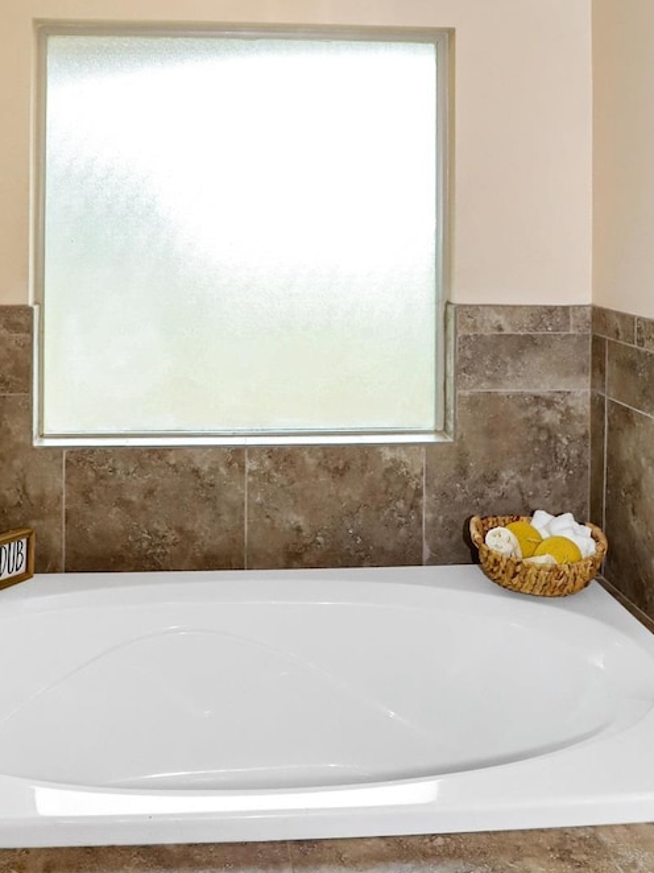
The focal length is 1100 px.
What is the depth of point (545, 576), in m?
2.631
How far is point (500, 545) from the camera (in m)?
2.666
